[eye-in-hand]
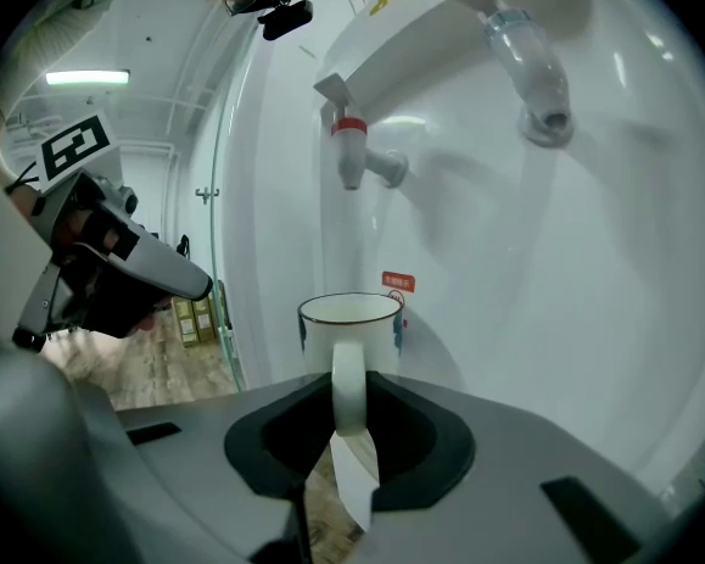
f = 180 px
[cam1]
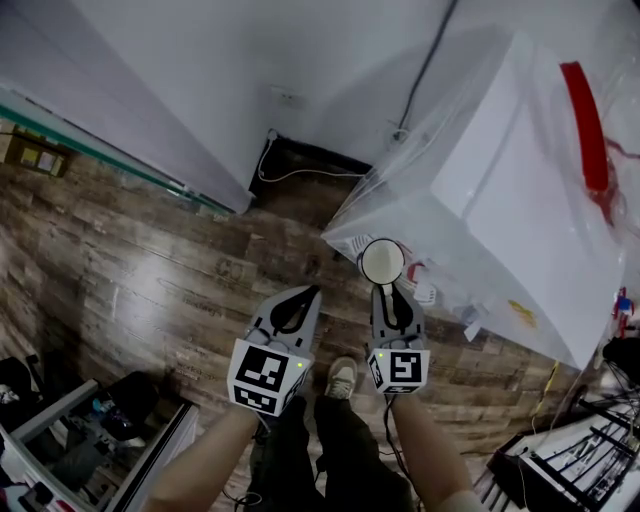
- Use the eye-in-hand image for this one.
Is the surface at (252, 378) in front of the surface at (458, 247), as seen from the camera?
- no
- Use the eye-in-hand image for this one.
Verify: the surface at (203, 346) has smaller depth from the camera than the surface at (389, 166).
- no
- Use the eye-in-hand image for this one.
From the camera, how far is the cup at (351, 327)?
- 0.111 meters
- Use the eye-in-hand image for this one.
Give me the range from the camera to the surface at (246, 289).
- 0.416 meters
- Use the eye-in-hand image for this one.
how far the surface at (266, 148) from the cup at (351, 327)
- 0.531 meters
